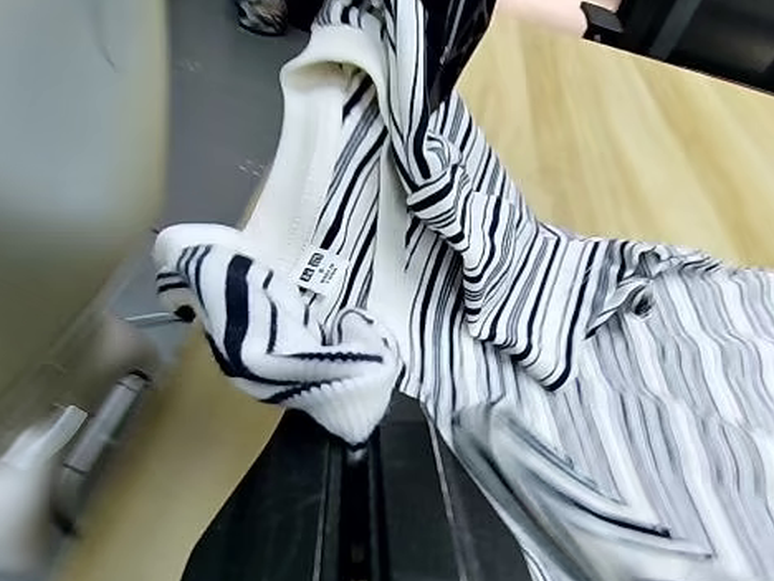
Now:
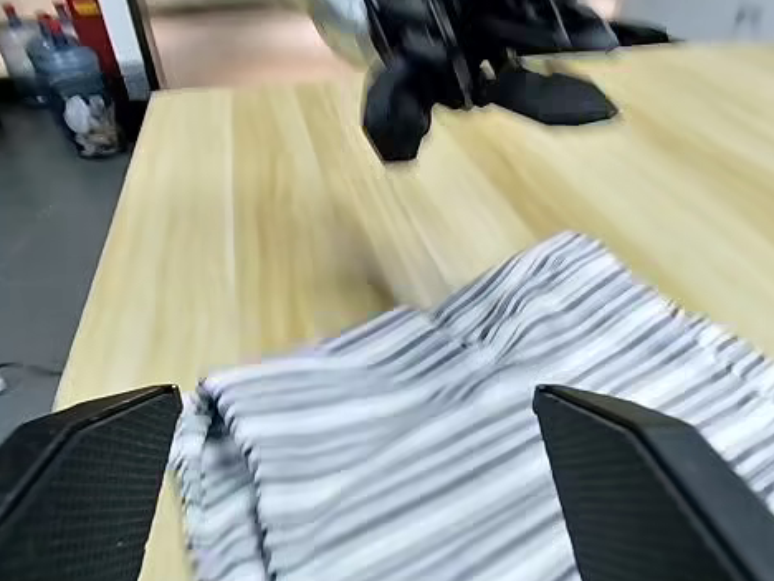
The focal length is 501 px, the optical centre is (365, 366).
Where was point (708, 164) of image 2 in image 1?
out of view
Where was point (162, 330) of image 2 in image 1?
hidden
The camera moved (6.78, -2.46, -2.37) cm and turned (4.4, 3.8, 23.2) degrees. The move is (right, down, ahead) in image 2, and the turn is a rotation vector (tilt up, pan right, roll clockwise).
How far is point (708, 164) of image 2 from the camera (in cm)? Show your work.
Same point in image 1: out of view, so can't triangulate
Depth ~ 44.5 cm
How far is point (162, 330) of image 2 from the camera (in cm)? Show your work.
Same point in image 1: hidden, so can't triangulate
Depth ~ 31.7 cm
